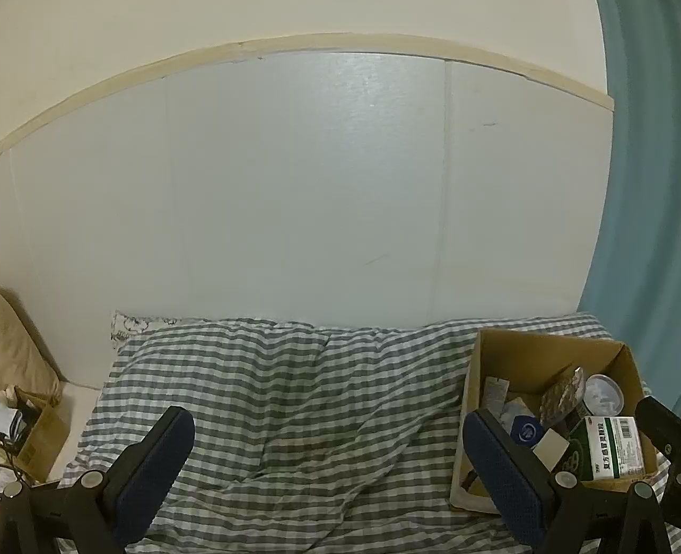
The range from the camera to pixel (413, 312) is 52.3 cm.
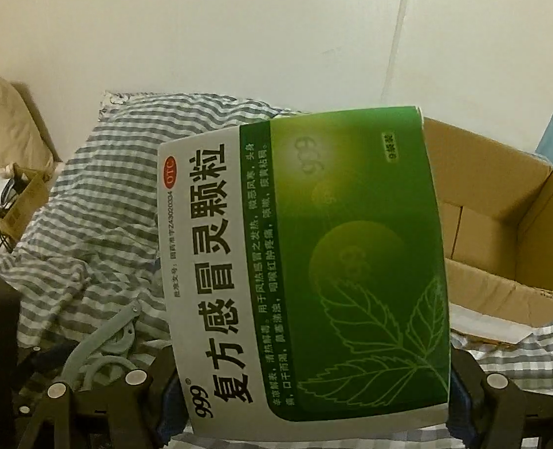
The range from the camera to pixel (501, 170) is 27.6 cm.
